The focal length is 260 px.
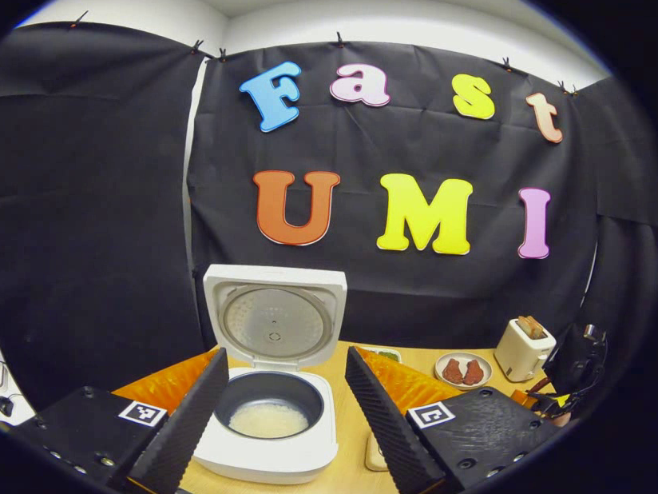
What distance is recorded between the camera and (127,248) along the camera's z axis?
0.68 m

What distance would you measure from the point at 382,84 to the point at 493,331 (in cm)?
111.0

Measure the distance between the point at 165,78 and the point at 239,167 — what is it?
1.812 feet

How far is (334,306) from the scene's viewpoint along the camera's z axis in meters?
0.39

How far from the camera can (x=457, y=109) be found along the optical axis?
72.1 centimetres

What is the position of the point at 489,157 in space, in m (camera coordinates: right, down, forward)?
(0.604, -0.364, 0.752)

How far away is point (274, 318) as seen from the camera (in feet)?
1.33

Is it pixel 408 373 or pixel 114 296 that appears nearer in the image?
pixel 408 373

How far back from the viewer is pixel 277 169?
87.6 centimetres

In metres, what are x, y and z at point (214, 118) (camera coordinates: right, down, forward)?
(-0.454, -0.604, 0.847)

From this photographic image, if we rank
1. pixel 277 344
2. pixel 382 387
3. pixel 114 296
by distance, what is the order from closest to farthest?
pixel 382 387
pixel 277 344
pixel 114 296

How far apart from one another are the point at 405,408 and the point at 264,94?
3.543 feet

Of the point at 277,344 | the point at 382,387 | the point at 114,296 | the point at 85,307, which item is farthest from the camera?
the point at 114,296

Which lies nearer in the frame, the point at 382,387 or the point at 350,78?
the point at 382,387

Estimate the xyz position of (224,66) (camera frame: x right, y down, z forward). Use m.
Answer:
(-0.429, -0.920, 0.793)

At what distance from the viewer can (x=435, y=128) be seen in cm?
75.4

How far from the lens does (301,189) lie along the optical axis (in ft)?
2.87

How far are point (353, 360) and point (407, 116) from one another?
35.77 inches

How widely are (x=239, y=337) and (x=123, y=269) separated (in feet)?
1.99

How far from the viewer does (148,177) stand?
2.321 feet

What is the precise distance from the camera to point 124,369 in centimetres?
64.8

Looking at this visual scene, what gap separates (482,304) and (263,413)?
807 mm

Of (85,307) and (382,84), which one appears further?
(382,84)
